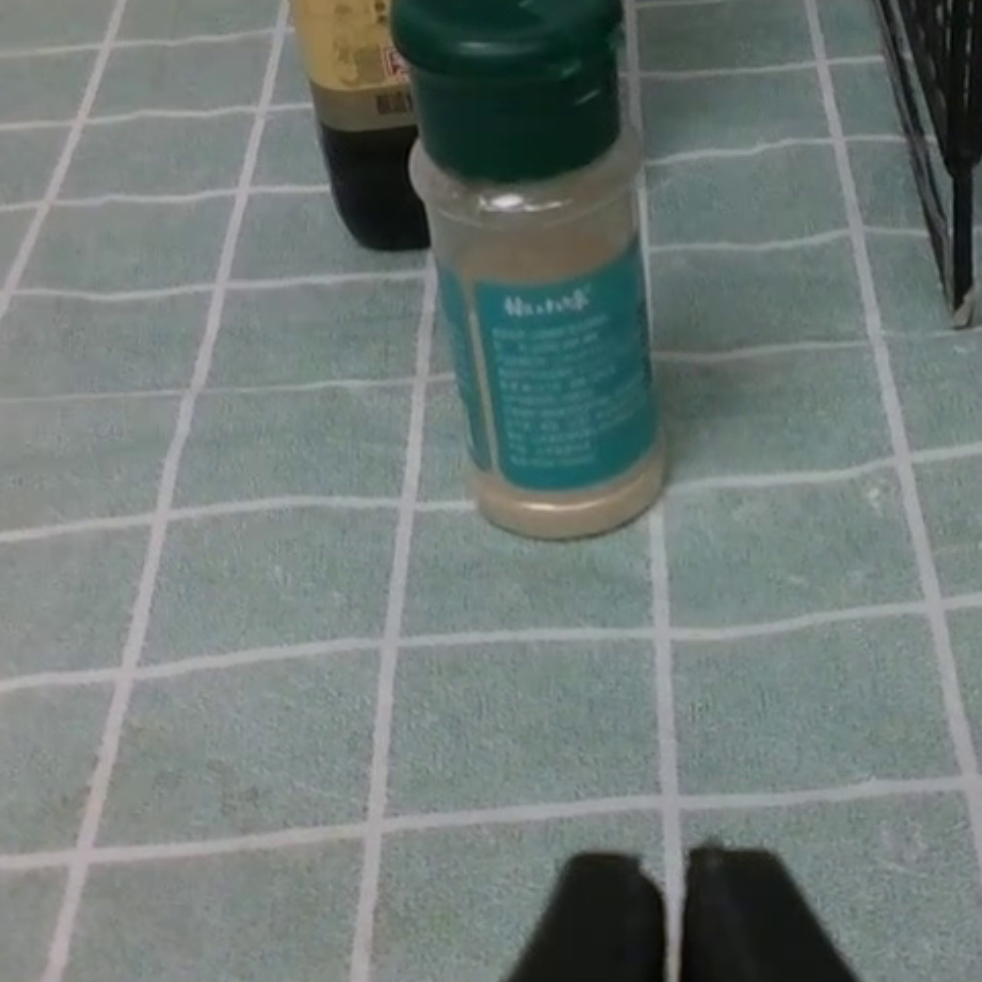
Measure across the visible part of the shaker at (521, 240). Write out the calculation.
Physical span ≈ 3.5 cm
Opposite edges: (433, 253), (640, 224)
Span in pixels = √((640 - 433)² + (253 - 224)²) = 209 px
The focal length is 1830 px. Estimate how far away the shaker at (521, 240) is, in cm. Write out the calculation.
Distance = focal length × physical span / span in pixels = 1830 × 3.5 / 209 = 30.6 cm
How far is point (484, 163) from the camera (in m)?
0.291
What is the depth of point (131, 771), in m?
0.311
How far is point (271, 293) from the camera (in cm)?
41.3
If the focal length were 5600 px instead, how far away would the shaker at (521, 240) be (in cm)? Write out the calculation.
Distance = focal length × physical span / span in pixels = 5600 × 3.5 / 209 = 93.8 cm
